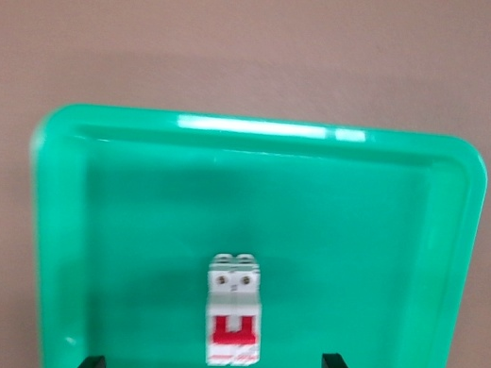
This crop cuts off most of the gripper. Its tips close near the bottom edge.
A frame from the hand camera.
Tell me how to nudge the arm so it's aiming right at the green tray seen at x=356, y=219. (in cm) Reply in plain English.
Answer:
11.0 centimeters to the right and 5.0 centimeters up should do it.
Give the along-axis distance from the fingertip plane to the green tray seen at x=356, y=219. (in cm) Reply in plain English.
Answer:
Still 14.4 centimeters.
